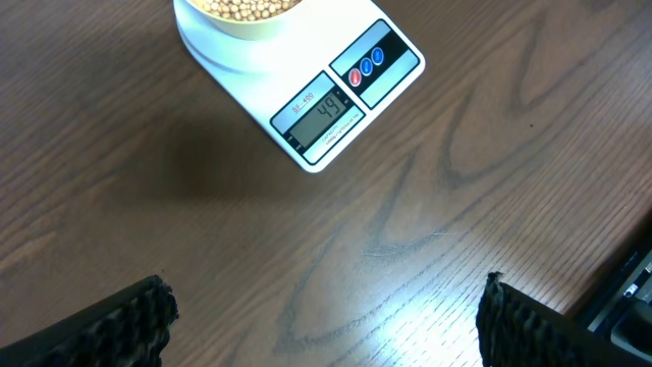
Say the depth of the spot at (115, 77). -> 311 millimeters
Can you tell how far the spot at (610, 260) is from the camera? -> 301 millimeters
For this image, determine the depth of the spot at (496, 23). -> 326 millimeters
